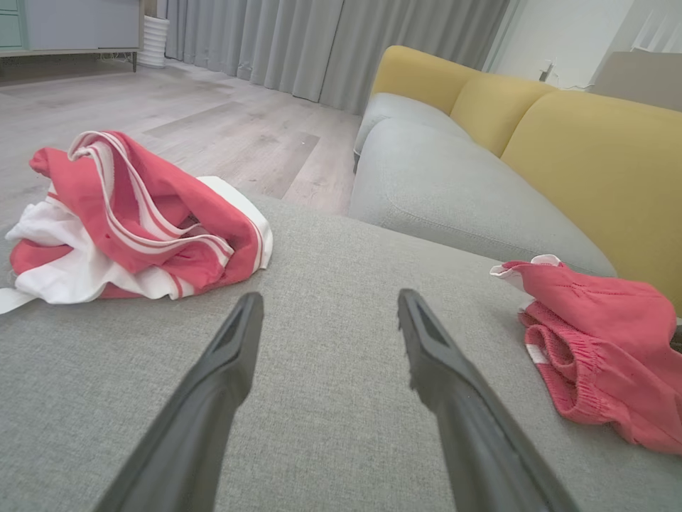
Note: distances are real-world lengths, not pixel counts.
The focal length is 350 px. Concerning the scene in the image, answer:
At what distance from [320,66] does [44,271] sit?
3.80 meters

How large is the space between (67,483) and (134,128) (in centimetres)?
180.5

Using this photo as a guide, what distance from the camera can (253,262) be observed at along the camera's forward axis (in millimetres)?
289

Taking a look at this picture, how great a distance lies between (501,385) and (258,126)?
2253 mm

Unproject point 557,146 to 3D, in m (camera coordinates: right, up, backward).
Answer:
(0.753, 0.383, -1.232)

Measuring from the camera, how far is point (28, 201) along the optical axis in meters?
0.91

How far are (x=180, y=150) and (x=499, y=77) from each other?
1821 millimetres

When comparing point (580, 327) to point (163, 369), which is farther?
point (580, 327)

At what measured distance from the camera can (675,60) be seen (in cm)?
122.7

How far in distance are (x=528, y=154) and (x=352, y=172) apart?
880mm

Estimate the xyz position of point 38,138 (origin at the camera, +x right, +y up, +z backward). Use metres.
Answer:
(-1.137, 0.445, -1.240)

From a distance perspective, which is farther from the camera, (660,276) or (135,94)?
(135,94)

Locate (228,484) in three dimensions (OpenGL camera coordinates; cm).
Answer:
(-5.6, -11.5, -16.5)

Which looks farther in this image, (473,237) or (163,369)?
(473,237)

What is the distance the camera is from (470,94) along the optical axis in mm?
2358

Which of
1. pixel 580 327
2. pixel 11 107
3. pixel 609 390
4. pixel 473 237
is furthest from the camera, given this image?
pixel 11 107

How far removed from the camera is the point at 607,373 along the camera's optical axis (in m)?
0.25

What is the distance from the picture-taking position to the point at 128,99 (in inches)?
76.20

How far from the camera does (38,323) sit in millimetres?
211

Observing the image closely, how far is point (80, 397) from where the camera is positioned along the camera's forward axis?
0.598 ft

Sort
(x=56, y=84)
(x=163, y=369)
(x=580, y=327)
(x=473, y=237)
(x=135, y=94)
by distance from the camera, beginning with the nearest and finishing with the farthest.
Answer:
(x=163, y=369) → (x=580, y=327) → (x=473, y=237) → (x=56, y=84) → (x=135, y=94)

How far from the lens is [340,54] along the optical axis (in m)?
3.46

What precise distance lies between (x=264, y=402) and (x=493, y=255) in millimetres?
612
